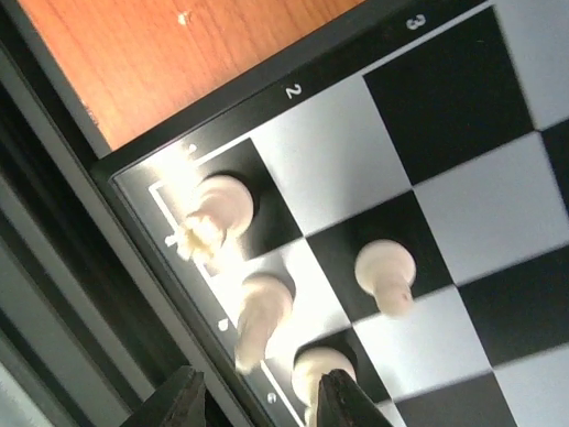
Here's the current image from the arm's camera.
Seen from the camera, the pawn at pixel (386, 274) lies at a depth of eleven centimetres.
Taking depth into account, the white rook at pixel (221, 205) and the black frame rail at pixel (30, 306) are eleven centimetres apart.
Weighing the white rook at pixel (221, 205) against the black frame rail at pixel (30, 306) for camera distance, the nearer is the white rook.
